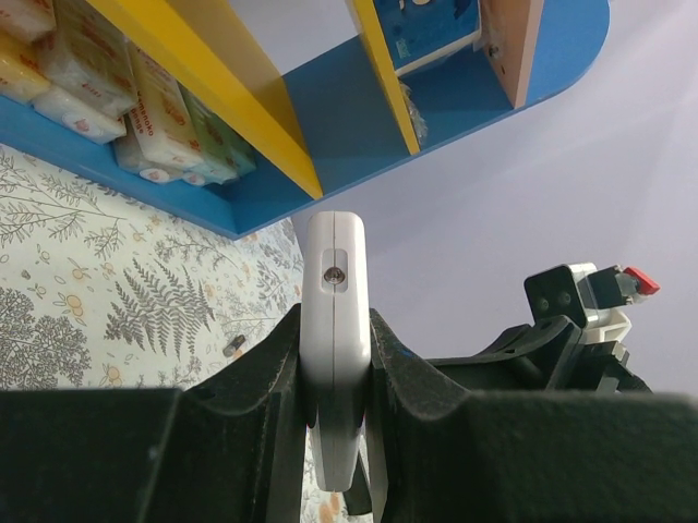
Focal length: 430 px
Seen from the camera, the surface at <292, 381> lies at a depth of 8.2 cm.
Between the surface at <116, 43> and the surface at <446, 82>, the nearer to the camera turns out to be the surface at <116, 43>.
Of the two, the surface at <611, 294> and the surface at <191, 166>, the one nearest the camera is the surface at <611, 294>.
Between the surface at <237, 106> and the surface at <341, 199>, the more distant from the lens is the surface at <341, 199>.
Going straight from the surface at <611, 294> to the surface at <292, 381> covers 23.6 cm.
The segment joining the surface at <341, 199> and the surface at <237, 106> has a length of 55.5 cm.
